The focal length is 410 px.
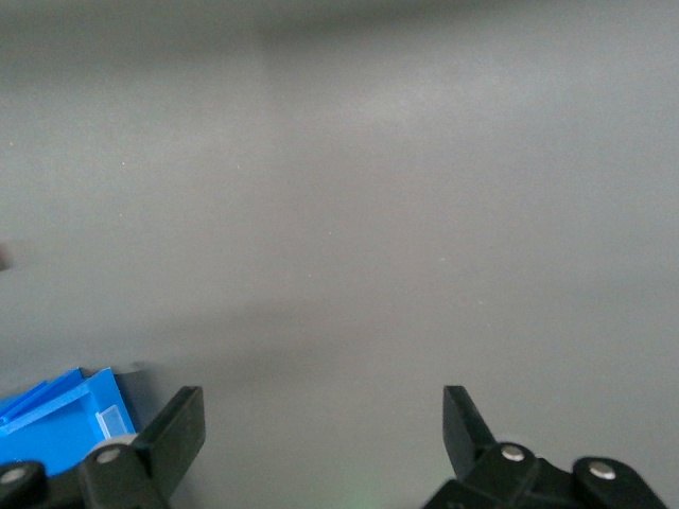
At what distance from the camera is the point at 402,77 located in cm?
53.8

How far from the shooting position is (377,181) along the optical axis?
0.563 metres

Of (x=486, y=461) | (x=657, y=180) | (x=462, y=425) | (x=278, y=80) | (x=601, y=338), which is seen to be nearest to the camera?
(x=486, y=461)

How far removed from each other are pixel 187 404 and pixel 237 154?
465 mm

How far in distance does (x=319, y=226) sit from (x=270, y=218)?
2.74 inches

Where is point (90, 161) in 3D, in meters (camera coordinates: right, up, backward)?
(-0.339, 0.127, -0.548)

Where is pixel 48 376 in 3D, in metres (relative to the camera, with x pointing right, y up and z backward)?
(-0.437, -0.180, -0.605)

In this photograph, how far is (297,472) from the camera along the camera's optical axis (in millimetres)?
648

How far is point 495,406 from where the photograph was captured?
2.076ft

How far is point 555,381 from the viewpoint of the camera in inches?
24.71

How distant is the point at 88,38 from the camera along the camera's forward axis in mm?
519

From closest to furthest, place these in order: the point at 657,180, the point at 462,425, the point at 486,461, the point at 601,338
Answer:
the point at 486,461
the point at 462,425
the point at 657,180
the point at 601,338

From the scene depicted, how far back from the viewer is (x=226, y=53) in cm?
52.7

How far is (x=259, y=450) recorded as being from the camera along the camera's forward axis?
63.8 cm

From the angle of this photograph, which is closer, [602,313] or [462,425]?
[462,425]

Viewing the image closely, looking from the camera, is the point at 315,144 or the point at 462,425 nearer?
the point at 462,425

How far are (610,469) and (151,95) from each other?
1.965 feet

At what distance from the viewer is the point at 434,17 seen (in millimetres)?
524

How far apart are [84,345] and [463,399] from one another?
0.628 meters

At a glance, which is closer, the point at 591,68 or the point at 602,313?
the point at 591,68

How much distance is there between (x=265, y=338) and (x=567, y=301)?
448mm

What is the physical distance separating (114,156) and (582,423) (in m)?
0.801

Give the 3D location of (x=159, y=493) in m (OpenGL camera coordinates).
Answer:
(-0.038, -0.050, -0.086)
